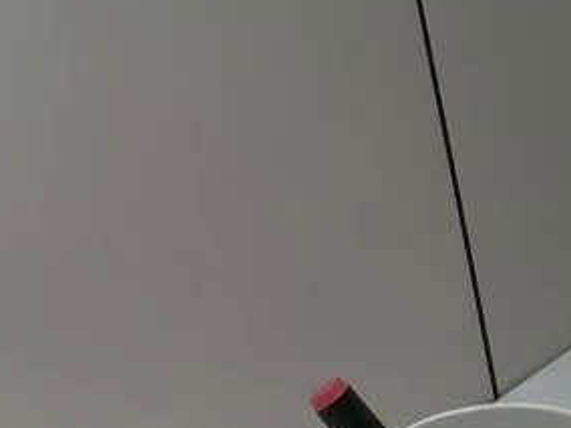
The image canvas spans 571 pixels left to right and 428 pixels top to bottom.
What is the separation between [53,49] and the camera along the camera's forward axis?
1.080 ft

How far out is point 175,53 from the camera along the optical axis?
0.365 m

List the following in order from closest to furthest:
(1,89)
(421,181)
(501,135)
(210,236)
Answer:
1. (1,89)
2. (210,236)
3. (421,181)
4. (501,135)

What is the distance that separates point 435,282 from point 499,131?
0.103 metres

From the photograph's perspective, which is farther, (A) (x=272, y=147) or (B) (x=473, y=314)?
(B) (x=473, y=314)

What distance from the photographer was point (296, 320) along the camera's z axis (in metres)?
0.413

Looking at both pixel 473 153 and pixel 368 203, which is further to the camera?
pixel 473 153

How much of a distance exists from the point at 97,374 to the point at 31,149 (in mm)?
103

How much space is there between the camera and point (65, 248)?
0.333 m

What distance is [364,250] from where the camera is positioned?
441 mm

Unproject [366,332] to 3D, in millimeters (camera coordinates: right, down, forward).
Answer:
(44, 66, 443)

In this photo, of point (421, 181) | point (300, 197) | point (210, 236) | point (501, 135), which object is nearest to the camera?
point (210, 236)

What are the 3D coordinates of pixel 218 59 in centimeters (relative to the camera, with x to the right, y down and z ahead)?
(-3.2, -7.2, 38.0)

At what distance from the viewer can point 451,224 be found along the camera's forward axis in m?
0.483

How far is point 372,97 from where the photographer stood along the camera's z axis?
0.441 meters

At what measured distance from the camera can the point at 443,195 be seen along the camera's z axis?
0.477 metres

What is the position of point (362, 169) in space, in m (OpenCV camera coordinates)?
(0.040, -0.023, 0.439)

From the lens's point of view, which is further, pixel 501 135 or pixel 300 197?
pixel 501 135

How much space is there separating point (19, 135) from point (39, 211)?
0.107ft

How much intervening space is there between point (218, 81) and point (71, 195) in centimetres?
9.2

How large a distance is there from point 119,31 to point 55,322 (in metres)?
0.130

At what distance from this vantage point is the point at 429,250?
472mm

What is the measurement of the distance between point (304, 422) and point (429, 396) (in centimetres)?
9.4
